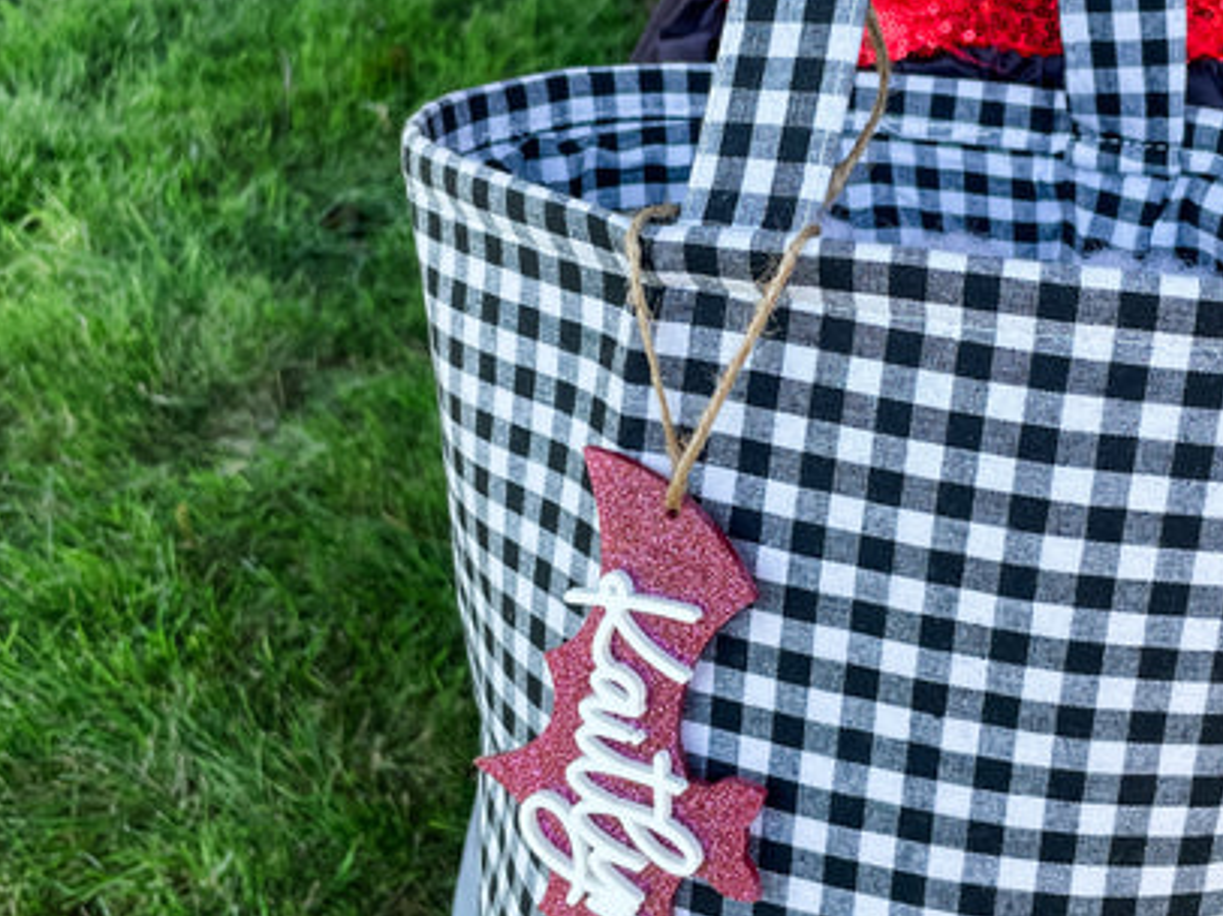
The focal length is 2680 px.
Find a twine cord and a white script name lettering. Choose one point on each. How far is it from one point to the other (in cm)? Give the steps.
Twine cord: pixel (766, 293), depth: about 49.5 cm
White script name lettering: pixel (613, 818), depth: about 53.3 cm
Difference in the image plane: about 10.8 cm
Depth difference = 53.3 - 49.5 = 3.8 cm
Straight-line distance = sqrt(difference in the image plane^2 + depth difference^2) = sqrt(10.8^2 + 3.8^2) = 11.4 cm
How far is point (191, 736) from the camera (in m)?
0.94
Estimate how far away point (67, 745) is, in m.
0.94
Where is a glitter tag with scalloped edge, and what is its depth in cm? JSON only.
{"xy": [634, 796], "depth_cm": 53.2}
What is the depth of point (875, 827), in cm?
52.9
